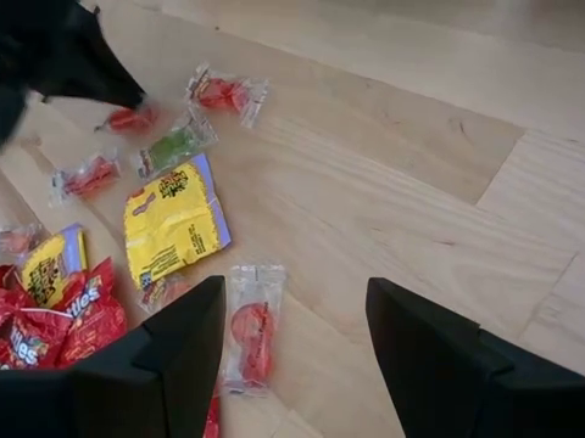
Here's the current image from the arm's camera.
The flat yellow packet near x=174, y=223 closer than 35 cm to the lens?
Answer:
yep
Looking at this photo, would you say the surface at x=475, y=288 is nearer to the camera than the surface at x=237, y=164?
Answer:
yep
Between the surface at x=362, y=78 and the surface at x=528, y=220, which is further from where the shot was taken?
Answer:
The surface at x=362, y=78 sits farther back.
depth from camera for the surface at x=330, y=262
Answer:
Depth: 22.8 cm.
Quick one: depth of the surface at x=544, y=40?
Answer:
The camera is 22.2 cm from the surface at x=544, y=40.
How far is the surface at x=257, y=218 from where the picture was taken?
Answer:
The surface at x=257, y=218 sits about 25.8 cm away.
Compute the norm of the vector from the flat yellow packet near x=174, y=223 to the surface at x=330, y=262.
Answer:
They're about 11.3 cm apart.
